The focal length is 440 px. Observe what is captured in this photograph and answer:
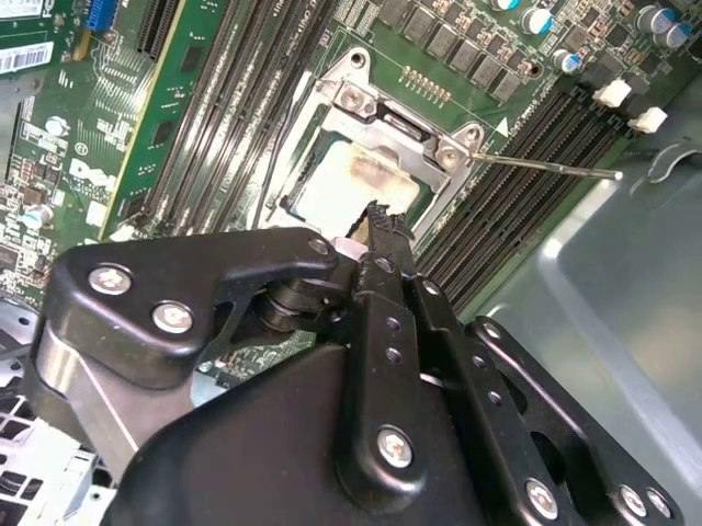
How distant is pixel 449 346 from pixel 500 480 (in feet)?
0.11

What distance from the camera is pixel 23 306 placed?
0.22 m

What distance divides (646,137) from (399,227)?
11.6 centimetres

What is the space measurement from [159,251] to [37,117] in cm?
13.9

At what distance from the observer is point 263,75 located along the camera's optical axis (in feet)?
0.54

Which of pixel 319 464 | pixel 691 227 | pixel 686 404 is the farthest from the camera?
pixel 691 227

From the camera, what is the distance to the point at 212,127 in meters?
0.17

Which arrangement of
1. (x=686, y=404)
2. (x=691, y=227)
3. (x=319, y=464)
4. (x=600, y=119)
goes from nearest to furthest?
(x=319, y=464), (x=686, y=404), (x=691, y=227), (x=600, y=119)

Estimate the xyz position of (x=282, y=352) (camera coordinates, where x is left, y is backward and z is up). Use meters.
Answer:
(0.037, -0.245, -0.051)

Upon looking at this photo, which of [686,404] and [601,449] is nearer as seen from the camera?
[601,449]

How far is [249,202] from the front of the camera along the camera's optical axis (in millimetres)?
193

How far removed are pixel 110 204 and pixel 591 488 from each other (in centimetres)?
16.6

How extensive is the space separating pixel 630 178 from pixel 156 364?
0.20m

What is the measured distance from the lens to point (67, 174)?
0.610ft

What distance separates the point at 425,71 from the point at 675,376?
0.14 metres

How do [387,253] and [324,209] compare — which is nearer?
[387,253]

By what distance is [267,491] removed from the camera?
0.06m

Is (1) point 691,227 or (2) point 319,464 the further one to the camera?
(1) point 691,227

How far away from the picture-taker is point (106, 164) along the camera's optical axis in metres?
0.18

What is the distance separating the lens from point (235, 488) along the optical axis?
53 millimetres

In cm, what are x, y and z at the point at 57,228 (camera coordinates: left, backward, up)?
(13.5, -20.0, 1.5)

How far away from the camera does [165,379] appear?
67mm

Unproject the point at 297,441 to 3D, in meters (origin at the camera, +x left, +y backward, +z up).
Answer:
(0.007, -0.064, -0.026)
